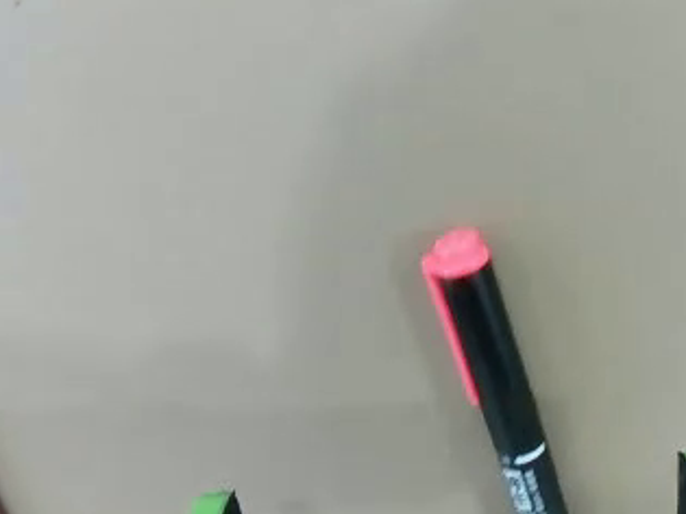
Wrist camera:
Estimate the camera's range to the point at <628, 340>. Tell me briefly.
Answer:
Around 15.4cm.
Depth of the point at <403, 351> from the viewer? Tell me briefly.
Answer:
The point at <403, 351> sits about 16.5cm away.
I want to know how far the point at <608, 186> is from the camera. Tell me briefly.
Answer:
About 14.3cm.
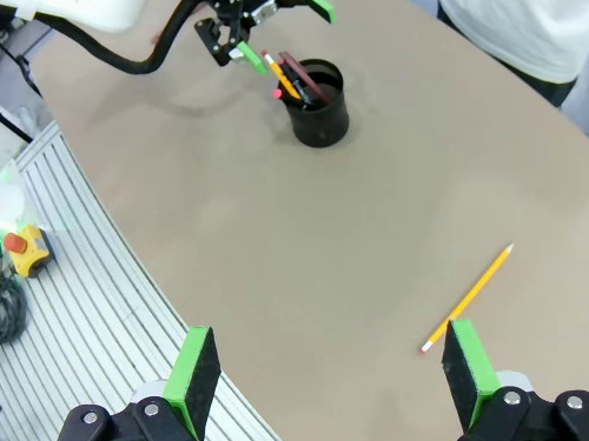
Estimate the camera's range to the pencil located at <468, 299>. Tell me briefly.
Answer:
Around 49.2cm.
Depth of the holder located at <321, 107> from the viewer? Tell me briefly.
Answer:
The holder located at <321, 107> sits about 55.2cm away.
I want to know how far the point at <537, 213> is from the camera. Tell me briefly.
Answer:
About 50.8cm.
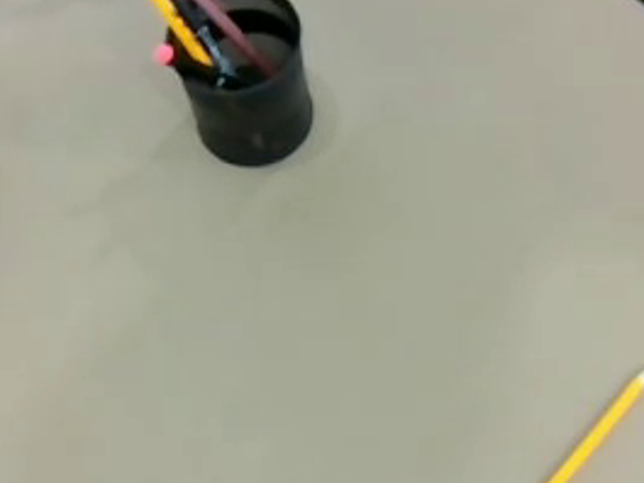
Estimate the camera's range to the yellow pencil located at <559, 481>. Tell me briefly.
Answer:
Around 50.6cm.
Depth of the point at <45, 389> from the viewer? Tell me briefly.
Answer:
The point at <45, 389> sits about 55.0cm away.
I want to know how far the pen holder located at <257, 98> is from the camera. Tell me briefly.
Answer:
About 52.1cm.
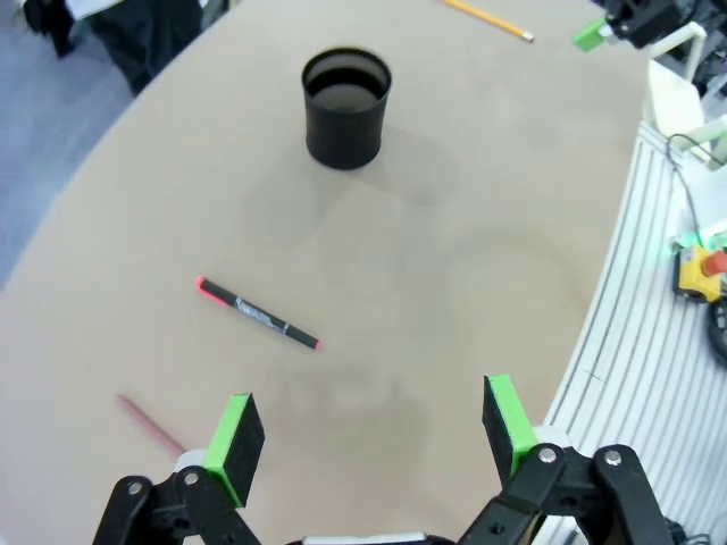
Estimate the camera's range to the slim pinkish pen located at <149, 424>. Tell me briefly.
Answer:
Around 34.7cm.
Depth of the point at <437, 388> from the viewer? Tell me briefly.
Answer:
The point at <437, 388> sits about 37.6cm away.
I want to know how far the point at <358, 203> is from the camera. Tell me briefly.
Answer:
About 42.0cm.
